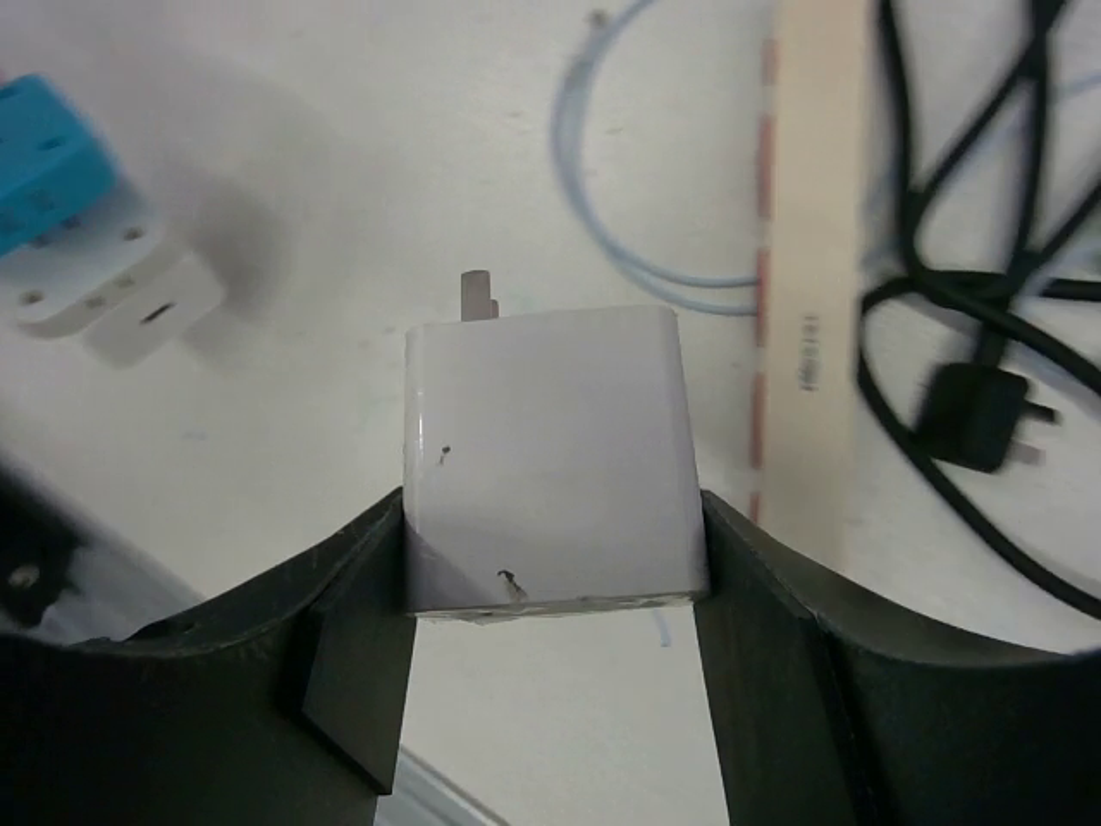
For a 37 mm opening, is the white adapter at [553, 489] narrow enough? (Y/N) N
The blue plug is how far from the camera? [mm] 201 mm
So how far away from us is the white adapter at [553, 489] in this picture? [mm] 120 mm
